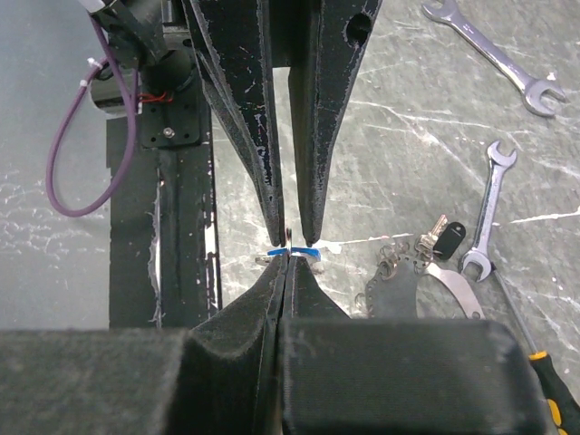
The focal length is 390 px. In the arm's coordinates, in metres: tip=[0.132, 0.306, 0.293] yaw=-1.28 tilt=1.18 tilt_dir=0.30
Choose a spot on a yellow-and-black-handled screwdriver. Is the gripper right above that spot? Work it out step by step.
Yellow-and-black-handled screwdriver: at (569, 417)
Spot straight below the gripper: (308, 315)
Offset right in the picture: about 0.246 m
Offset up in the picture: about -0.096 m
Picture right, in the arm's axes = (cos(yaw), sin(yaw)) = (cos(-1.28), sin(-1.28)) = (0.287, -0.958)
Picture up, in the arm's axes = (-sin(yaw), cos(yaw)) = (0.958, 0.287)
Move = offset right * picture right + offset up * picture up = 0.246 * (0.287, -0.958) + (-0.096) * (0.958, 0.287) = (-0.021, -0.263) m
Goal = tip + move = (0.132, 0.306) + (-0.021, -0.263) = (0.111, 0.043) m
Distance to move = sqrt((-0.021)^2 + (-0.263)^2) = 0.264 m
Lined up (within 0.02 m)? 0.264 >= 0.02, so no
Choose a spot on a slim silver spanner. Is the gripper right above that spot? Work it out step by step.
Slim silver spanner: at (500, 162)
Spot straight below the gripper: (308, 315)
Offset right in the picture: about 0.225 m
Offset up in the picture: about 0.173 m
Picture right, in the arm's axes = (cos(yaw), sin(yaw)) = (cos(-1.28), sin(-1.28)) = (0.287, -0.958)
Picture up, in the arm's axes = (-sin(yaw), cos(yaw)) = (0.958, 0.287)
Move = offset right * picture right + offset up * picture up = 0.225 * (0.287, -0.958) + 0.173 * (0.958, 0.287) = (0.230, -0.166) m
Goal = tip + move = (0.132, 0.306) + (0.230, -0.166) = (0.362, 0.140) m
Distance to move = sqrt(0.230^2 + (-0.166)^2) = 0.284 m
Lined up (within 0.02 m)? 0.284 >= 0.02, so no
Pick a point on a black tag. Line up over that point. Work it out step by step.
Black tag: at (452, 236)
Spot straight below the gripper: (308, 315)
Offset right in the picture: about 0.160 m
Offset up in the picture: about 0.085 m
Picture right, in the arm's axes = (cos(yaw), sin(yaw)) = (cos(-1.28), sin(-1.28)) = (0.287, -0.958)
Picture up, in the arm's axes = (-sin(yaw), cos(yaw)) = (0.958, 0.287)
Move = offset right * picture right + offset up * picture up = 0.160 * (0.287, -0.958) + 0.085 * (0.958, 0.287) = (0.127, -0.129) m
Goal = tip + move = (0.132, 0.306) + (0.127, -0.129) = (0.259, 0.177) m
Distance to move = sqrt(0.127^2 + (-0.129)^2) = 0.181 m
Already lined up (within 0.02 m)? 0.181 >= 0.02, so no
